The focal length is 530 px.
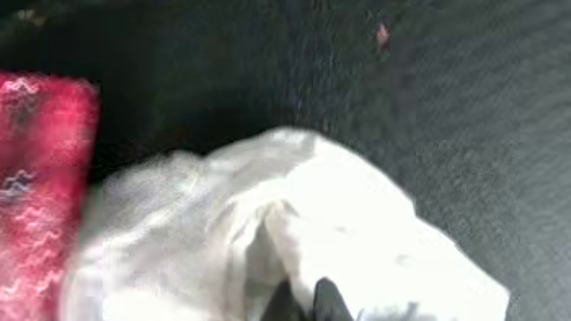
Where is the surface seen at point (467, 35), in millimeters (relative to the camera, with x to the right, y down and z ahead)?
(41, -28, 116)

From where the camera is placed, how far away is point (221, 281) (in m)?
0.108

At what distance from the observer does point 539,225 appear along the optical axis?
4.72 inches

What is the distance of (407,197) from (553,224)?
0.115ft

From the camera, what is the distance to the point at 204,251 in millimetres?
108

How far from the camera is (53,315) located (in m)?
0.106

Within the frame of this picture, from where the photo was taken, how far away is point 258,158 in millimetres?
107

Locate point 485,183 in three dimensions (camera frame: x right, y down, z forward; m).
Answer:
(0.046, 0.005, 0.119)

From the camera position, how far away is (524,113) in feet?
0.386

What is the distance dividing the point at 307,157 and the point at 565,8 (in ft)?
0.225

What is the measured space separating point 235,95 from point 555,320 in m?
0.090

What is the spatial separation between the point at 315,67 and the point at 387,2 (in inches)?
0.85

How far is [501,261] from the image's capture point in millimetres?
121

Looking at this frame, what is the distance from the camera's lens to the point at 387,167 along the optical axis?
0.119m
